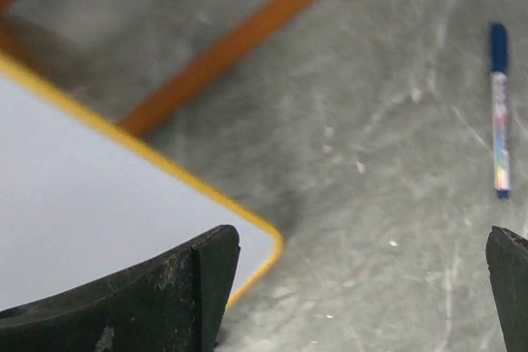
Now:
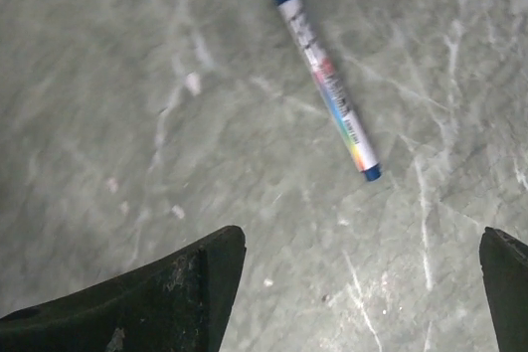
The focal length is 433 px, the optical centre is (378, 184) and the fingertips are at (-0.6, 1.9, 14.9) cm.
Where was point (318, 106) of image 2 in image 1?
[485, 140]
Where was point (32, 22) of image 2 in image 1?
[342, 24]
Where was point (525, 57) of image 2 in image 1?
out of view
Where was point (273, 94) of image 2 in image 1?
[461, 122]
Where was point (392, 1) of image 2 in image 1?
out of view
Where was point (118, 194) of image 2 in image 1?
[329, 139]
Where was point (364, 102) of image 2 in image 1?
[514, 150]
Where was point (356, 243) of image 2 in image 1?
[468, 240]
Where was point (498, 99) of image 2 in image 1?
out of view
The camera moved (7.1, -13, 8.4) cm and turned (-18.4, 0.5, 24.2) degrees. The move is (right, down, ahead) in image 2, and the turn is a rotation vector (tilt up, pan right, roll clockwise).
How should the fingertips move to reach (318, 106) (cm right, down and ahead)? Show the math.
Match in image 1: (485, 140)
Lens distortion: small
Without the rotation = (485, 140) rotated by (18.4, -0.5, -24.2) degrees = (431, -52)
Parallax in y = -52 - 106 = -158 px
Pixels from centre = -52 - 184 = -236 px
Depth = (focal length * move down - pixels from centre * move ahead) / parallax = (433 * (-13) - (-236) * 8.4) / (-158) = (-5629 - (-1982.4)) / (-158) = -3646.6 / (-158) = 23.1 cm
Right of the camera = (x - centre x) * depth / focal length = (318 - 378) * 23.1 / 433 = -3.2 cm
Down from the camera = (y - centre y) * depth / focal length = (106 - 184) * 23.1 / 433 = -4.2 cm
From the fingertips = (right, down, depth) - fingertips = (-3.2, -4.2, 23.1) - (-0.6, 1.9, 14.9) = (-2.6, -6.1, 8.2) cm
Would the fingertips close on that exact spot? no
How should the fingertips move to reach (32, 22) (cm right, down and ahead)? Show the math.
Match in image 1: (342, 24)
Lens distortion: small
Without the rotation = (342, 24) rotated by (18.4, -0.5, -24.2) degrees = (224, -120)
Parallax in x = 224 - 32 = 192 px
Pixels from centre = 224 - 378 = -154 px
Depth = (focal length * move right - pixels from centre * move ahead) / parallax = (433 * 7.1 - (-154) * 8.4) / 192 = (3074.3 - (-1293.6)) / 192 = 4367.9 / 192 = 22.7 cm
Right of the camera ~ -18.4 cm
Down from the camera ~ -8.6 cm
From the fingertips = (right, down, depth) - fingertips = (-18.4, -8.6, 22.7) - (-0.6, 1.9, 14.9) = (-17.8, -10.5, 7.8) cm
Would the fingertips close on that exact spot? no
